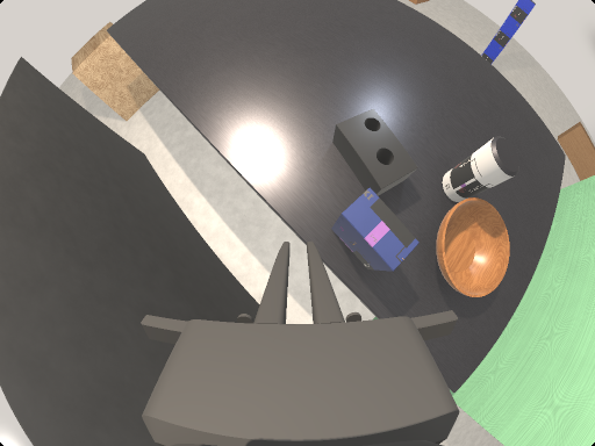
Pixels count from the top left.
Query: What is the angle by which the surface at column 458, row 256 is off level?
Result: 0 deg
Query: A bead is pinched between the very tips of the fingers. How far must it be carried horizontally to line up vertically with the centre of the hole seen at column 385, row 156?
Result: 0.164 m
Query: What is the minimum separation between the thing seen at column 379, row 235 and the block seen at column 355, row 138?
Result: 0.031 m
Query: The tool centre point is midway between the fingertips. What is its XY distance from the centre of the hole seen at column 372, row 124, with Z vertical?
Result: 0.199 m
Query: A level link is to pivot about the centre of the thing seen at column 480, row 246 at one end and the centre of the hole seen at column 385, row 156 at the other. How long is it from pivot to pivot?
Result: 0.183 m
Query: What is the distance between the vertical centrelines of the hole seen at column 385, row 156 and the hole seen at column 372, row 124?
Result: 0.051 m
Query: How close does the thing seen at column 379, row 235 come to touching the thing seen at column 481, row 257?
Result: 0.056 m
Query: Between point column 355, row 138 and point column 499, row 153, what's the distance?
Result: 0.187 m
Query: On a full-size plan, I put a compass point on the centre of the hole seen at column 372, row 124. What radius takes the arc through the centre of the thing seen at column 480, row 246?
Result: 0.226 m
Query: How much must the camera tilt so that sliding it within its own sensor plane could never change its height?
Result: 10 deg
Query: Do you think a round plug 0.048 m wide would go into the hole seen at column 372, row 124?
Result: no
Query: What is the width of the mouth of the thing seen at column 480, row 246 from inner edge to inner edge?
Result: 0.131 m
